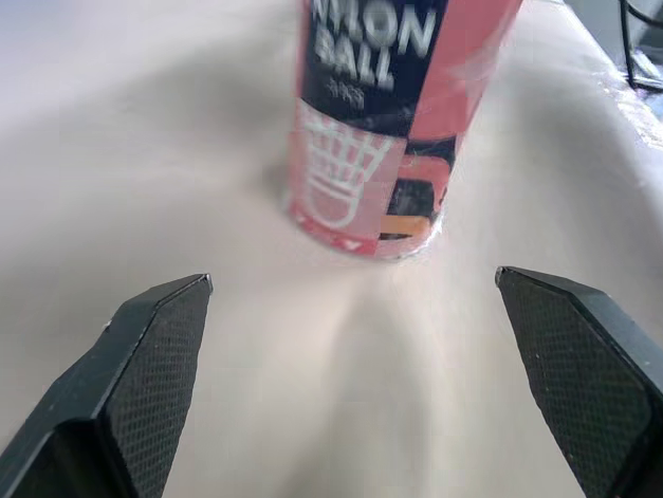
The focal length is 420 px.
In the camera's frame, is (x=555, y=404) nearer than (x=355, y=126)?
Yes

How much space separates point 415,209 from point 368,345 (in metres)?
0.050

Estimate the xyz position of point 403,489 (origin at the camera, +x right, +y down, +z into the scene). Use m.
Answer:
(0.017, 0.056, 0.097)

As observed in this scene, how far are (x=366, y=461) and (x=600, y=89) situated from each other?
33.6 centimetres

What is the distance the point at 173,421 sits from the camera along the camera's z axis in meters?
0.076

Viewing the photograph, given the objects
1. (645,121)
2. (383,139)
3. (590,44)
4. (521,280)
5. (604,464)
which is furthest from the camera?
(590,44)

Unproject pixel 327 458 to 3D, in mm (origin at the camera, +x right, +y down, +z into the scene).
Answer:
(-1, 50, 99)

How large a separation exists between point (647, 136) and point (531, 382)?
9.77 inches

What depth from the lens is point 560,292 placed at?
0.077 meters

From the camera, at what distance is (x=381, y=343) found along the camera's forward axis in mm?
125

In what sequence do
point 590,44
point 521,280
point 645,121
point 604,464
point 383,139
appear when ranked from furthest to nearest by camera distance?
point 590,44 → point 645,121 → point 383,139 → point 521,280 → point 604,464

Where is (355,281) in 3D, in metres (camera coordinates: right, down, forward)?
(0.008, 0.011, 0.141)

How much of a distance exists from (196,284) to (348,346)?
51mm

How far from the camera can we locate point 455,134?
12.4 centimetres

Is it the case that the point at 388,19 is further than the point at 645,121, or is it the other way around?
the point at 645,121

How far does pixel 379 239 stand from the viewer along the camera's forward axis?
0.149 metres

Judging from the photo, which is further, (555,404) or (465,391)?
(465,391)

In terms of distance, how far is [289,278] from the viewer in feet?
0.455

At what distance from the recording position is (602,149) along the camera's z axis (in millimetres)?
236

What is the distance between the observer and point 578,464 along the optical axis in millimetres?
70

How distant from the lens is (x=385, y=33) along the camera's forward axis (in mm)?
99

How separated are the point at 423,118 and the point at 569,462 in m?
0.086

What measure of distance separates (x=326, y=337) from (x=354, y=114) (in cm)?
6.5
